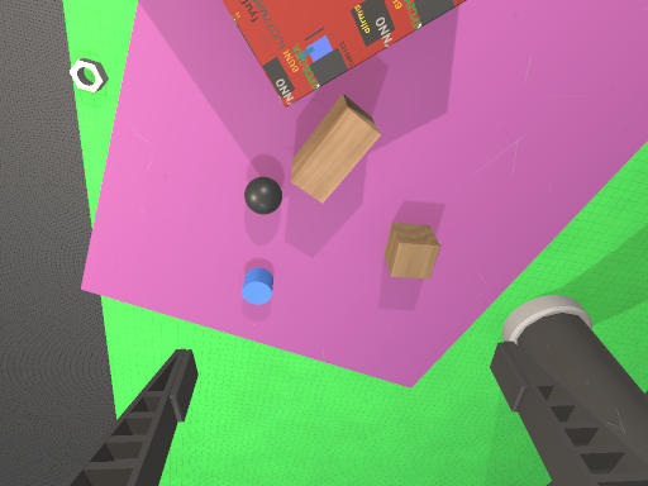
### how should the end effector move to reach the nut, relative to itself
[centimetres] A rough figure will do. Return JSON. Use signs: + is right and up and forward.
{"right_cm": -18, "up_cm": 6, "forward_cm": 21}

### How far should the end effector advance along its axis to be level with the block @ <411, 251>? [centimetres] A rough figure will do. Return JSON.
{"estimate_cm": 18}

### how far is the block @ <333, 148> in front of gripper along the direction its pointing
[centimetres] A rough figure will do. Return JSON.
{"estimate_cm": 17}

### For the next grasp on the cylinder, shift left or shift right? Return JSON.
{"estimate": "left"}

